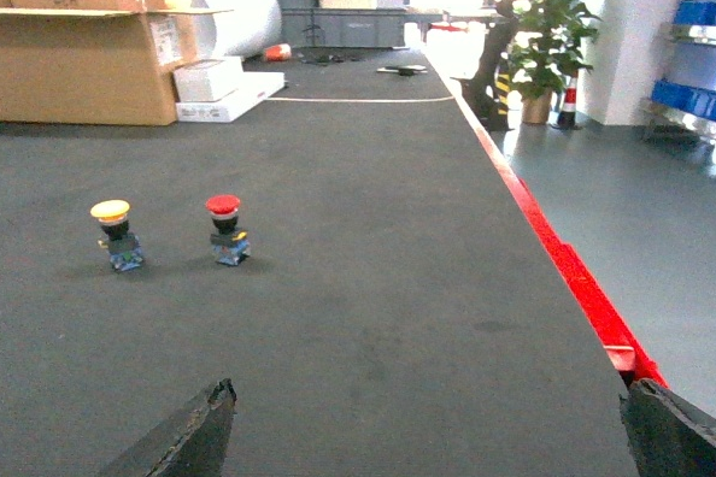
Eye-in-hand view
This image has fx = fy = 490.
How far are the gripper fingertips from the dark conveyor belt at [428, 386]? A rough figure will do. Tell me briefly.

Close to 32 cm.

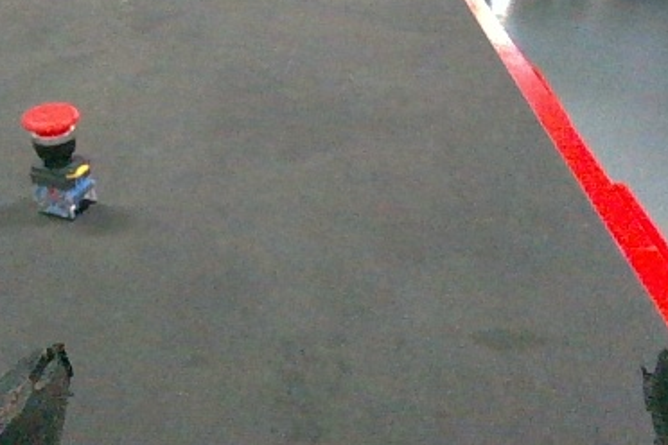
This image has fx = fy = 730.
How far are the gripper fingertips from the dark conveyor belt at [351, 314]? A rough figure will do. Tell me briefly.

Close to 35 cm.

